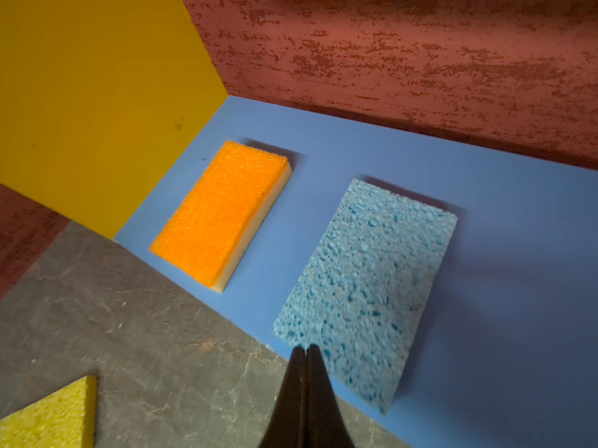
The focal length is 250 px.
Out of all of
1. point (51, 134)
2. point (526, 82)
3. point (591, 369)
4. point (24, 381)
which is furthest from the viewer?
point (24, 381)

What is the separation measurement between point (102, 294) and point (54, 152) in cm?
28.6

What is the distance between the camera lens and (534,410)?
128 millimetres

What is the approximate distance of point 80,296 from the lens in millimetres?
405

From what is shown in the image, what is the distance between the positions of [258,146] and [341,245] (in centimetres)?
14.0

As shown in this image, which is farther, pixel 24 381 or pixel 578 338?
pixel 24 381

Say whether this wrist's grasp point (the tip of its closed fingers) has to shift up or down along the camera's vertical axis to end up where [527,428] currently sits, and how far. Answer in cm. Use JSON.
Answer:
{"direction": "down", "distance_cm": 4.7}

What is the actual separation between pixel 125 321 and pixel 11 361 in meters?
0.185

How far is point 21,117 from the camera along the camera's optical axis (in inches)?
6.68

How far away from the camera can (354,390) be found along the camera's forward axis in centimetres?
13.9

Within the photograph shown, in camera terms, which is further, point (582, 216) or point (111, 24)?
point (111, 24)

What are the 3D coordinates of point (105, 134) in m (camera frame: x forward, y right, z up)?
(0.214, -0.165, 0.072)

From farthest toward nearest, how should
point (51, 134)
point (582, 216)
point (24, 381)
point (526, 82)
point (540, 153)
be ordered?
point (24, 381), point (540, 153), point (526, 82), point (51, 134), point (582, 216)

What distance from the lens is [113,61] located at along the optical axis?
201 millimetres

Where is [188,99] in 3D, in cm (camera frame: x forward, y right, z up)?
(26.8, -11.8, 12.5)

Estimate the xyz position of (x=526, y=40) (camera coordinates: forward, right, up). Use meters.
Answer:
(0.233, 0.216, 0.163)

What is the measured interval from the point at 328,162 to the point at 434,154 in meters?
0.088

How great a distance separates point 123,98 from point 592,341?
0.356m

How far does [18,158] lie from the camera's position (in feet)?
0.577

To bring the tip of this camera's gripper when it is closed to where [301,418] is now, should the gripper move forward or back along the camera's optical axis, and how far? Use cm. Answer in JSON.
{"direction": "back", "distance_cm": 3.2}

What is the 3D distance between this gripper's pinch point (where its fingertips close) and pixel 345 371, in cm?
6.2

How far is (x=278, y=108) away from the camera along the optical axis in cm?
27.8

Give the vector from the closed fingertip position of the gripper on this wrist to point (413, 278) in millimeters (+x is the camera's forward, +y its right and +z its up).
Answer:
(58, 70, 17)

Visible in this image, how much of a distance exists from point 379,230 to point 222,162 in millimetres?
149

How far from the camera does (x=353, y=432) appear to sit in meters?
0.256

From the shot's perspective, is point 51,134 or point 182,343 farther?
point 182,343

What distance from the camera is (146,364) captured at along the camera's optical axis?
1.094ft
